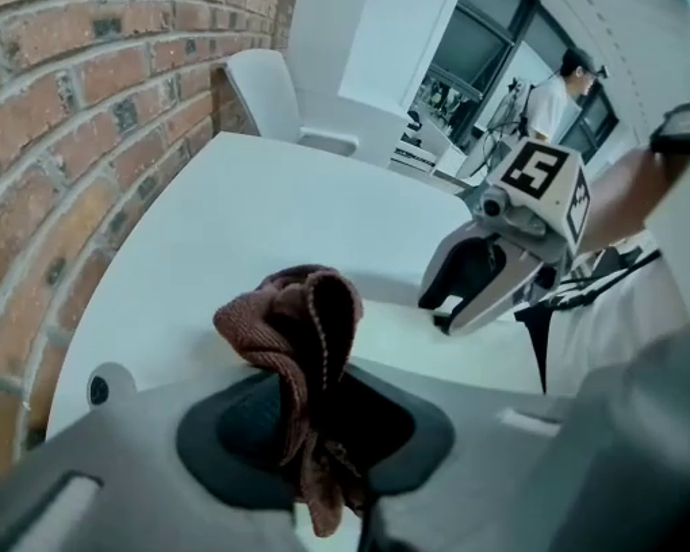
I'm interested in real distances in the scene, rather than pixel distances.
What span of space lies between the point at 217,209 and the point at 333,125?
31.71 inches

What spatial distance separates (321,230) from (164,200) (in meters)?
0.227

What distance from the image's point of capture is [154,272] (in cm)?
16.0

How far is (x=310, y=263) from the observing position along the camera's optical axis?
9.37 inches

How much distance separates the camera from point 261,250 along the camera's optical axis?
0.222m

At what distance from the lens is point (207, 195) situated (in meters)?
0.231

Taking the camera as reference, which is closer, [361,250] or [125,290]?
[125,290]

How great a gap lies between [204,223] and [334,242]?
6.70 inches

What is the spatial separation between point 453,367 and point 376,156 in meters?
1.010

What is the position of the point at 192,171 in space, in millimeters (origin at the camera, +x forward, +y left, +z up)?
(243, 238, 167)

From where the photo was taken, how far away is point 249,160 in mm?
296

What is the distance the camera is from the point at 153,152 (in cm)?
18.3

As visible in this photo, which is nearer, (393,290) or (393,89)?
(393,290)

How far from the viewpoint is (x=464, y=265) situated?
0.670ft

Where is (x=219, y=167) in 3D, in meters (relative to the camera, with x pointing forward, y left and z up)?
(0.266, 0.201, 0.179)

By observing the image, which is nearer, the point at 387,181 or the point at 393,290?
the point at 393,290

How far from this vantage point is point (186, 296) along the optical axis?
0.165 m
